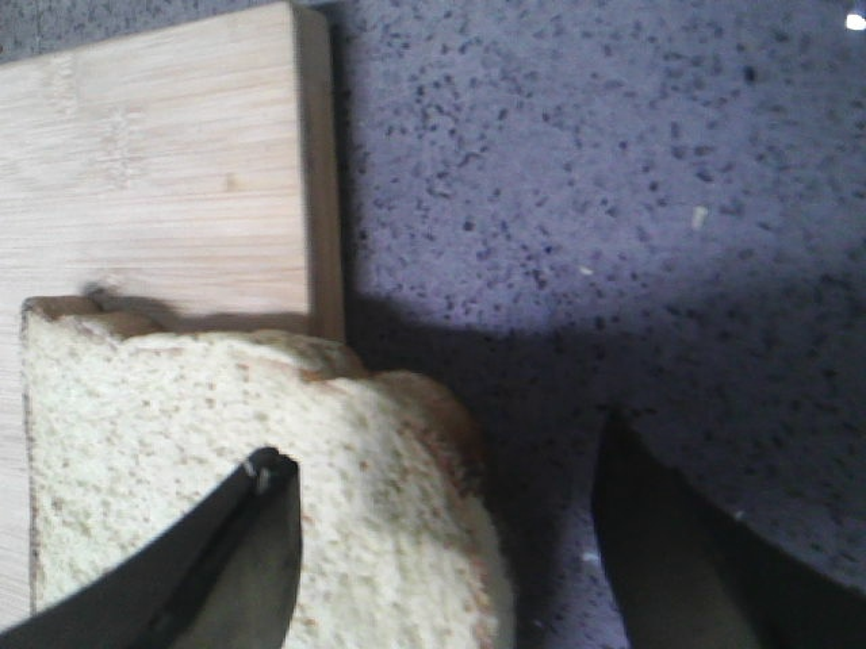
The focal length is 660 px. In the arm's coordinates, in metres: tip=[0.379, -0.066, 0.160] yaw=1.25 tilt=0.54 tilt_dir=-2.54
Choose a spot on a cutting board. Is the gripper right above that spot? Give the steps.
Cutting board: pixel (169, 175)
Where the gripper would land: (503, 450)
Gap right in the image ≈ -0.094 m
Gap up in the image ≈ 0.067 m
Image right, in the arm's axes = (cos(yaw), sin(yaw)) = (cos(1.25), sin(1.25)) = (0.315, 0.949)
Image up, in the arm's axes = (-sin(yaw), cos(yaw)) = (-0.949, 0.315)
Move = gap right * image right + gap up * image up = -0.094 * (0.315, 0.949) + 0.067 * (-0.949, 0.315) = (-0.093, -0.068) m
Goal = tip + move = (0.379, -0.066) + (-0.093, -0.068) = (0.286, -0.134) m
Length of the move = sqrt((-0.093)^2 + (-0.068)^2) = 0.115 m
Lined up (within 0.02 m)? 0.115 >= 0.02, so no
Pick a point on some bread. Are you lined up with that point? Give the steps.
Bread: pixel (142, 413)
Where the gripper would land: (503, 450)
Gap right in the image ≈ -0.092 m
Gap up in the image ≈ 0.005 m
Image right, in the arm's axes = (cos(yaw), sin(yaw)) = (cos(1.25), sin(1.25)) = (0.315, 0.949)
Image up, in the arm's axes = (-sin(yaw), cos(yaw)) = (-0.949, 0.315)
Move = gap right * image right + gap up * image up = -0.092 * (0.315, 0.949) + 0.005 * (-0.949, 0.315) = (-0.034, -0.086) m
Goal = tip + move = (0.379, -0.066) + (-0.034, -0.086) = (0.345, -0.152) m
Length of the move = sqrt((-0.034)^2 + (-0.086)^2) = 0.092 m
Lined up (within 0.02 m)? 0.092 >= 0.02, so no
